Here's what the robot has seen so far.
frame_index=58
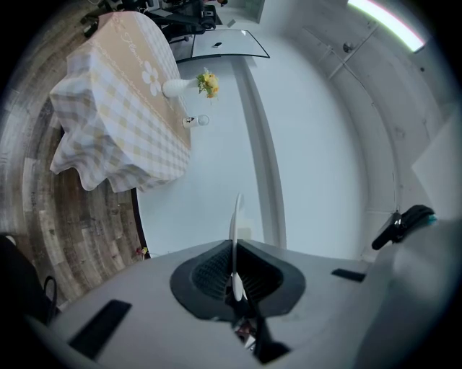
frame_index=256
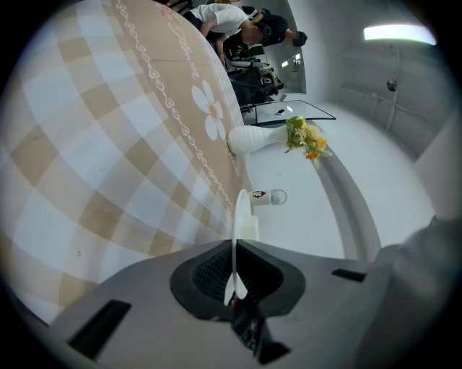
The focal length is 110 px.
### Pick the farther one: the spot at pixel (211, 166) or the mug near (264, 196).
the mug near (264, 196)

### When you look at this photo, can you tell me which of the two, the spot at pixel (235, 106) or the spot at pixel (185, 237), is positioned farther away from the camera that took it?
the spot at pixel (235, 106)

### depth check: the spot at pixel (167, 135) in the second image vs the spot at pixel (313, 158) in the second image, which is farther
the spot at pixel (313, 158) in the second image

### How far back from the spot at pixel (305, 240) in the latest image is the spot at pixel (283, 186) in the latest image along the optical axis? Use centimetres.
30.6 centimeters

